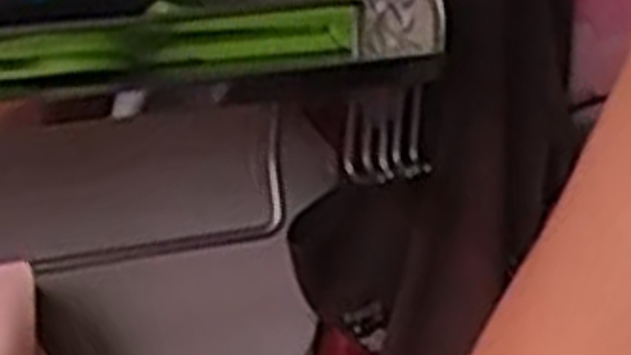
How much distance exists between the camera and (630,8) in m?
0.73

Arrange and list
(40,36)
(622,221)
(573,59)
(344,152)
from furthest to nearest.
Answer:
(573,59), (344,152), (40,36), (622,221)

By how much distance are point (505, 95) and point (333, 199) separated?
103mm

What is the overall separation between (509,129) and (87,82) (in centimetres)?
23.1

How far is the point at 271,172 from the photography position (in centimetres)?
63.5

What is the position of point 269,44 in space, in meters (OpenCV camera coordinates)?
(-0.021, -0.061, 0.617)

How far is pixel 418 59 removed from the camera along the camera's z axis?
2.121ft

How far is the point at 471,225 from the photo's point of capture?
0.70 meters

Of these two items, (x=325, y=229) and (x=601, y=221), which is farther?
(x=325, y=229)

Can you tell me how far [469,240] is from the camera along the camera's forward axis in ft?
2.31

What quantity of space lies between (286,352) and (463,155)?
200 millimetres

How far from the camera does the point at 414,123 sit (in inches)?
25.50

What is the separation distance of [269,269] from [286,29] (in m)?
0.20

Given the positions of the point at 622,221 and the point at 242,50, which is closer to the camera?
the point at 622,221

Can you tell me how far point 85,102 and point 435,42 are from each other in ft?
0.56

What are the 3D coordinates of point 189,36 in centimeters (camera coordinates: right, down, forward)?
(-5.6, -6.3, 59.9)

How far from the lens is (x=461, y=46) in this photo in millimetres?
657

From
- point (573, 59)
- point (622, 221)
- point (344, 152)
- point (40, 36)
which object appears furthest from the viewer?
point (573, 59)

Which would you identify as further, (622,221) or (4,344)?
(4,344)

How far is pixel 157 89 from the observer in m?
0.62

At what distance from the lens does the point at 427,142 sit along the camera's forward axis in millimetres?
656

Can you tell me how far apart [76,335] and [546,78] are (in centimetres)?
29.0

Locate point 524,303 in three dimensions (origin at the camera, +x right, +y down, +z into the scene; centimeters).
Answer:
(5.6, 3.4, 36.3)
